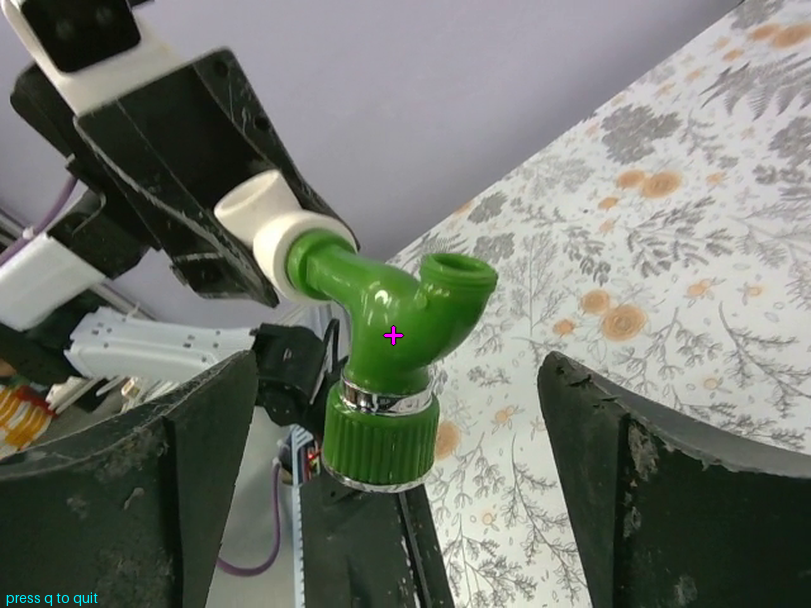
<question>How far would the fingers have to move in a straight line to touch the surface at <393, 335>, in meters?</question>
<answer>roughly 0.013 m</answer>
